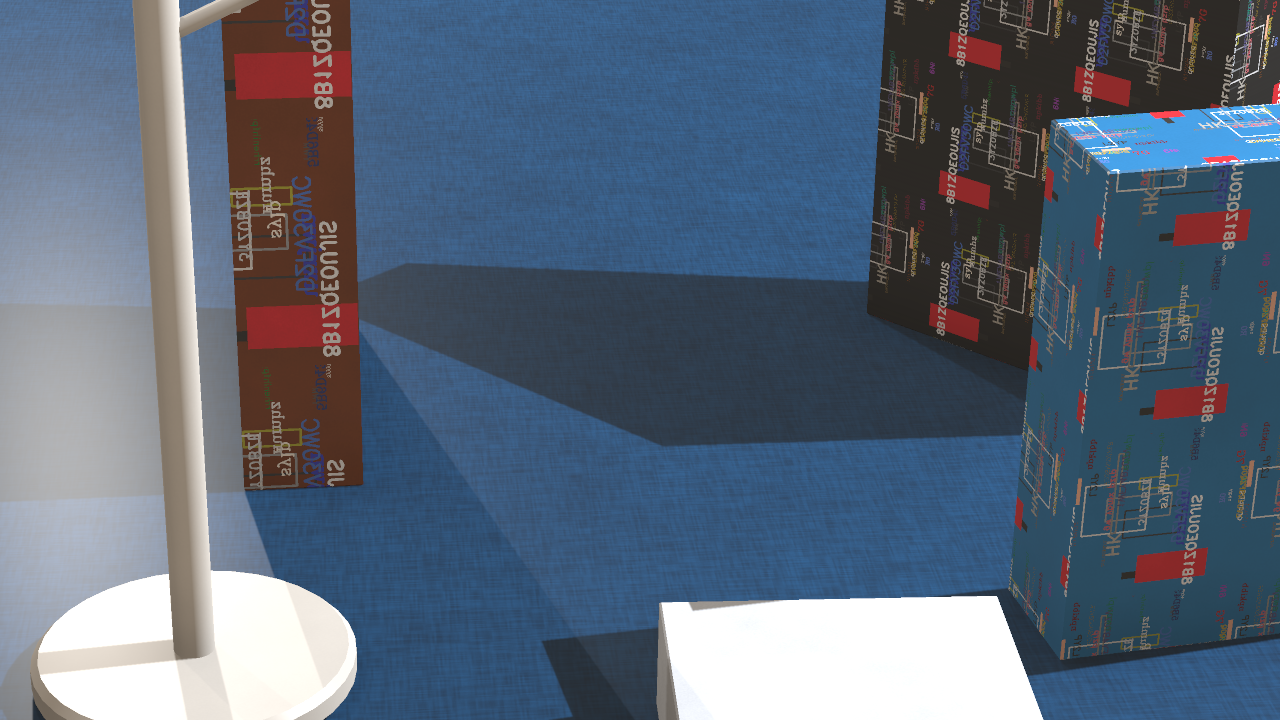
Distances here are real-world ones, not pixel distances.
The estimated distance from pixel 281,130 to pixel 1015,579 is 0.37 m.
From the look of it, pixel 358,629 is 1.12 m from the camera.
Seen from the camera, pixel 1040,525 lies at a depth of 1.12 m.
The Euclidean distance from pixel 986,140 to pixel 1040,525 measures 0.28 m.
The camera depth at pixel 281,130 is 1.16 m.
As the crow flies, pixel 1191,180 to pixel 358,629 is 0.39 m.
